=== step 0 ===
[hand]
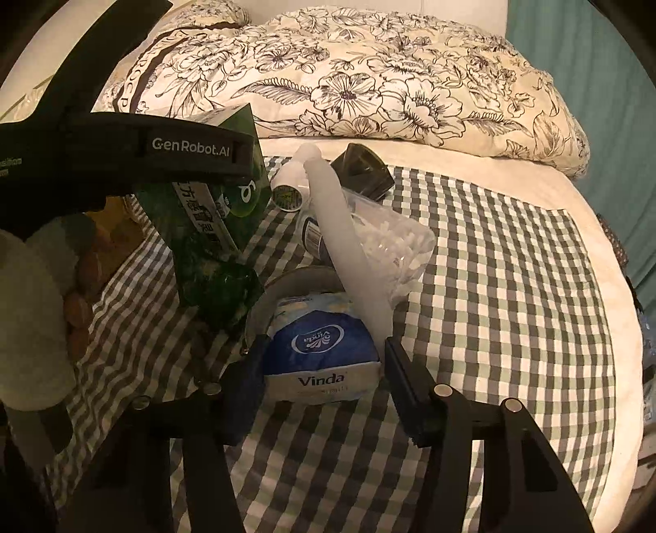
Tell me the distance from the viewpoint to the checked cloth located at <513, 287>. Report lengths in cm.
17.4 cm
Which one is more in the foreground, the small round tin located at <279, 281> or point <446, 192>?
The small round tin located at <279, 281>
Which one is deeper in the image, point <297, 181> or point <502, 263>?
Point <297, 181>
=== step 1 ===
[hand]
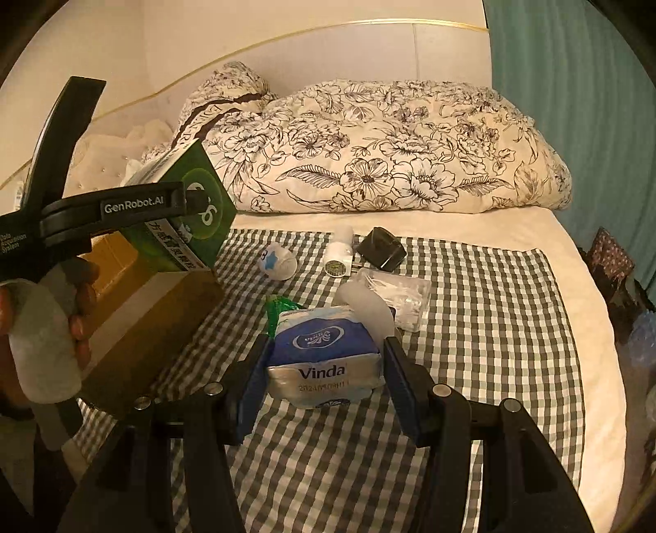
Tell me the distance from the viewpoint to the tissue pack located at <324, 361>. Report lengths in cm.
10.4 cm
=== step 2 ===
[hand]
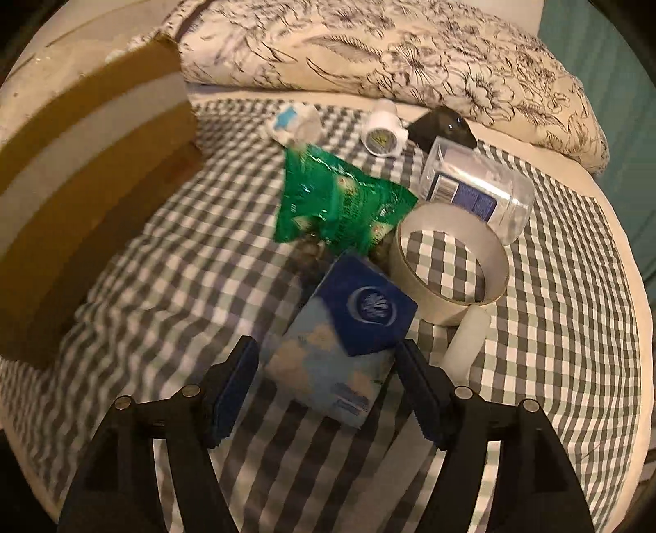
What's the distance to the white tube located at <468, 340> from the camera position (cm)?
11.4 cm
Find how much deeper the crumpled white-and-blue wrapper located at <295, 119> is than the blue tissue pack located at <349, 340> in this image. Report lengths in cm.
9.9 cm
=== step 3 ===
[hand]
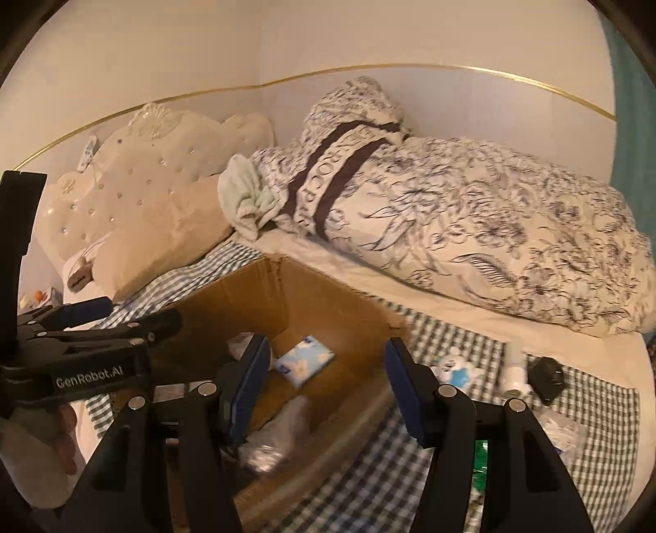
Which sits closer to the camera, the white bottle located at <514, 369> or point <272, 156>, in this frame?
The white bottle located at <514, 369>
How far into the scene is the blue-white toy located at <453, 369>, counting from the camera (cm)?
29.8 cm
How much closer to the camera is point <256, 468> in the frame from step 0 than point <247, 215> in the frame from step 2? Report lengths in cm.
7.3 cm
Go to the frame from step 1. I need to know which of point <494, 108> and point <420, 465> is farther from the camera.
Point <494, 108>
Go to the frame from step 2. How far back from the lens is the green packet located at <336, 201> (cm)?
14.5 cm
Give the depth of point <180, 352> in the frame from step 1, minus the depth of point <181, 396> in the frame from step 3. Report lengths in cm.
8.9 cm
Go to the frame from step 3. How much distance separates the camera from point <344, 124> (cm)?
55.9 cm
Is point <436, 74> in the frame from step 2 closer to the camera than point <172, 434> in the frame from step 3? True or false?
False
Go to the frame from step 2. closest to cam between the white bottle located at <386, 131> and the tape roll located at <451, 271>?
The tape roll
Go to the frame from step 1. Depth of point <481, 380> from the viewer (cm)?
21.8 cm
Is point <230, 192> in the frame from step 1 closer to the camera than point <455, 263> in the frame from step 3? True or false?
False
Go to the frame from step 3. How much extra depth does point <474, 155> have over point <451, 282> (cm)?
6.7 cm
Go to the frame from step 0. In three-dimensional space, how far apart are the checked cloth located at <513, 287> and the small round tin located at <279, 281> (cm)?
19.1 cm
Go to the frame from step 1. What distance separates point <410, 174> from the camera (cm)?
43.9 cm
